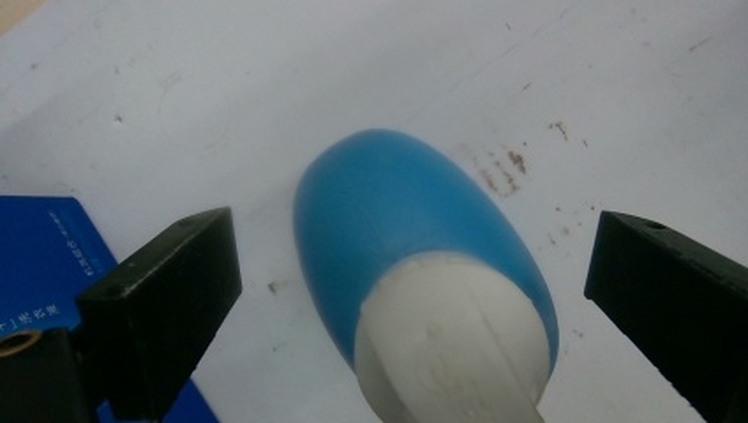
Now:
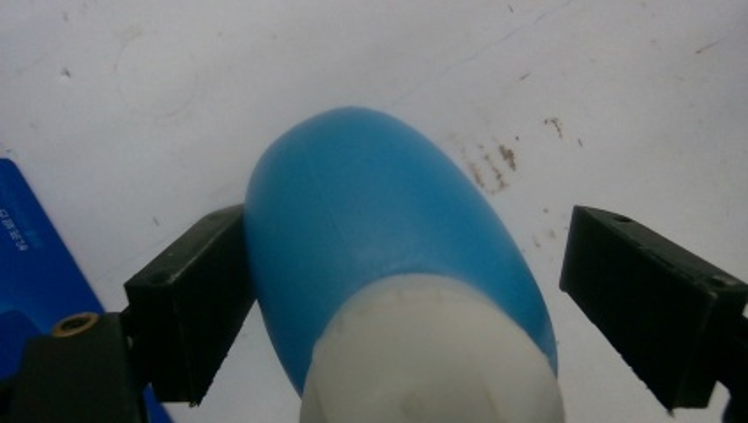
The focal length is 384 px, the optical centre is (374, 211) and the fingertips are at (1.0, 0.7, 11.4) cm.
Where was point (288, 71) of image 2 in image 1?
[309, 100]
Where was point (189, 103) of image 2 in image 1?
[224, 135]
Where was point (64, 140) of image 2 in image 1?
[118, 177]
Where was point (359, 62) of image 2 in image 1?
[372, 87]
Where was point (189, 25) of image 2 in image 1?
[221, 68]
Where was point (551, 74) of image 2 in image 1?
[551, 82]
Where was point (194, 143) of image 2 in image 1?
[231, 171]
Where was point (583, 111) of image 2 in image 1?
[585, 114]
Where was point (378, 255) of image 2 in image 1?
[403, 239]
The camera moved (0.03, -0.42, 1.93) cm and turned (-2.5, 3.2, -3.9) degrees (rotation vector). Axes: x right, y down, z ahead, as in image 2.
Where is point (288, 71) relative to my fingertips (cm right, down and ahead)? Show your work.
Same point in image 1: (309, 100)
Lens distortion: small
With the camera's turn undone = (309, 100) rotated by (2.5, -3.2, 3.9) degrees = (294, 75)
Disparity in x = 294 - 288 = 6 px, too small to triangulate
Depth ≈ 22.5 cm
Right of the camera = (x - centre x) · depth / focal length = (288 - 374) · 22.5 / 384 = -5.0 cm
Down from the camera = (y - centre y) · depth / focal length = (71 - 211) · 22.5 / 384 = -8.2 cm
From the fingertips = (right, down, depth) - fingertips = (-5.0, -8.2, 22.5) - (1.0, 0.7, 11.4) = (-6.0, -8.9, 11.1) cm
Would the fingertips close on that exact spot? no
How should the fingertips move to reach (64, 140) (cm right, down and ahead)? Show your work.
Same point in image 1: (118, 177)
Lens distortion: small
With the camera's turn undone = (118, 177) rotated by (2.5, -3.2, 3.9) degrees = (88, 139)
Disparity in x = 88 - 64 = 24 px
Pixels from centre = 88 - 374 = -286 px
Depth = (focal length · move right - pixels from centre · move ahead) / disparity = (384 · 0.03 - (-286) · 1.93) / 24 = (11.52 - (-551.98)) / 24 = 563.5 / 24 = 23.5 cm
Right of the camera ≈ -19.2 cm
Down from the camera ≈ -4.5 cm
From the fingertips = (right, down, depth) - fingertips = (-19.2, -4.5, 23.5) - (1.0, 0.7, 11.4) = (-20.2, -5.2, 12.1) cm
Would the fingertips close on that exact spot? no
